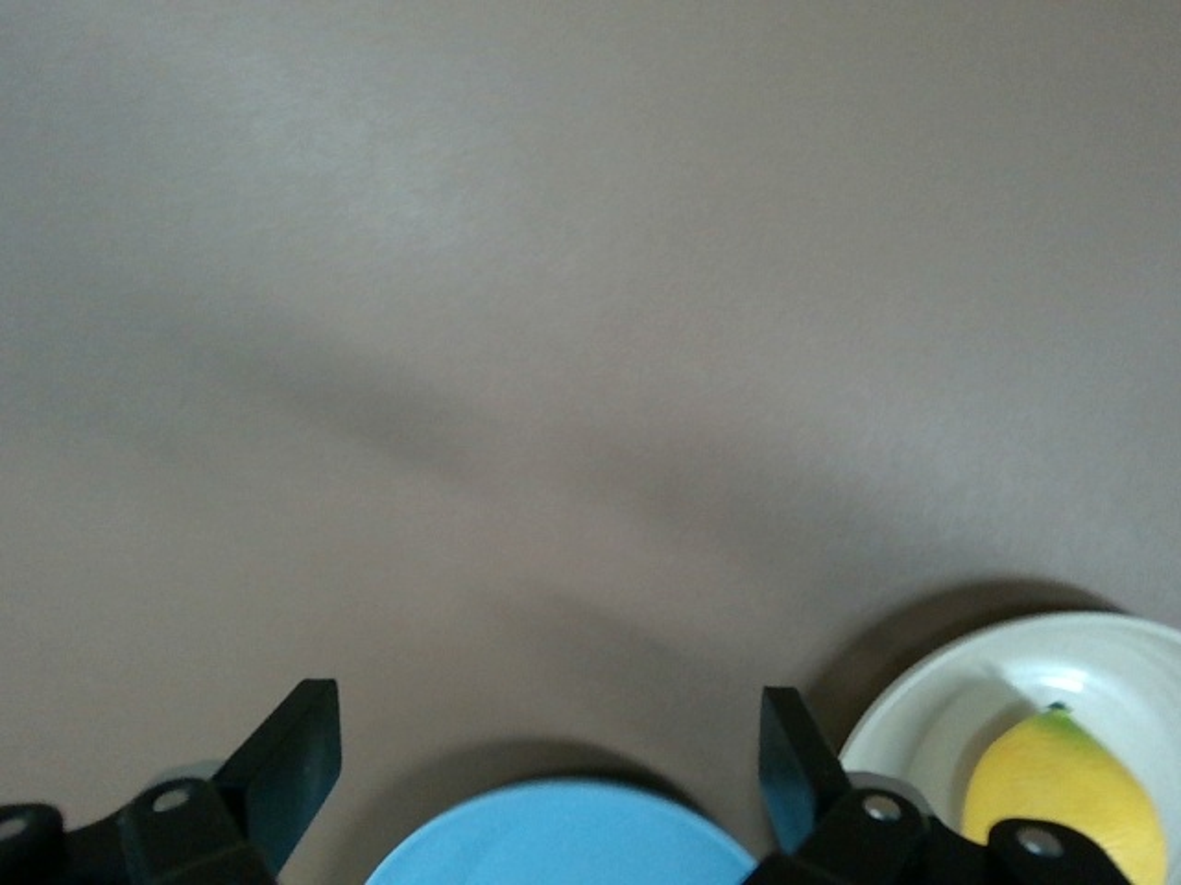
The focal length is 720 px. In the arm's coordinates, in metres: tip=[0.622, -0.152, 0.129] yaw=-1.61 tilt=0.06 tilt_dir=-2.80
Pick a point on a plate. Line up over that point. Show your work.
Plate: pixel (543, 830)
Where the gripper would land: (564, 554)
Offset right in the picture ≈ -0.012 m
Offset up in the picture ≈ -0.126 m
Picture right, in the arm's axes = (cos(yaw), sin(yaw)) = (cos(-1.61), sin(-1.61)) = (-0.039, -0.999)
Picture up, in the arm's axes = (-sin(yaw), cos(yaw)) = (0.999, -0.039)
Move = offset right · picture right + offset up · picture up = -0.012 · (-0.039, -0.999) + (-0.126) · (0.999, -0.039) = (-0.125, 0.017) m
Target = tip + move = (0.622, -0.152) + (-0.125, 0.017) = (0.497, -0.135) m
Distance to move = √((-0.125)² + 0.017²) = 0.126 m
Lined up before moving (within 0.02 m)? 0.126 ≥ 0.02, so no
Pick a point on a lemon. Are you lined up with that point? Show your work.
Lemon: pixel (1043, 773)
Where the gripper would land: (564, 554)
Offset right in the picture ≈ 0.175 m
Offset up in the picture ≈ -0.073 m
Picture right, in the arm's axes = (cos(yaw), sin(yaw)) = (cos(-1.61), sin(-1.61)) = (-0.039, -0.999)
Picture up, in the arm's axes = (-sin(yaw), cos(yaw)) = (0.999, -0.039)
Move = offset right · picture right + offset up · picture up = 0.175 · (-0.039, -0.999) + (-0.073) · (0.999, -0.039) = (-0.080, -0.172) m
Target = tip + move = (0.622, -0.152) + (-0.080, -0.172) = (0.542, -0.324) m
Distance to move = √((-0.080)² + (-0.172)²) = 0.190 m
Lined up (within 0.02 m)? 0.190 ≥ 0.02, so no
